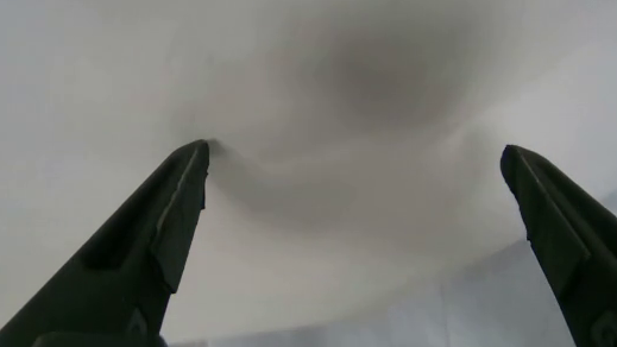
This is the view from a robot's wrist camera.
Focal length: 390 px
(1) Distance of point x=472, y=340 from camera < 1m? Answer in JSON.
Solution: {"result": true}
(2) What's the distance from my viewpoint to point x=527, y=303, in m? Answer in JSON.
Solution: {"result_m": 0.590}
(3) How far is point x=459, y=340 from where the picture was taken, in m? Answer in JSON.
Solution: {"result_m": 0.637}
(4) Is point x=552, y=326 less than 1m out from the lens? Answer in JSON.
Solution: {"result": true}
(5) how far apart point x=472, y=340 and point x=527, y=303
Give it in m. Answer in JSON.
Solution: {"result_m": 0.105}
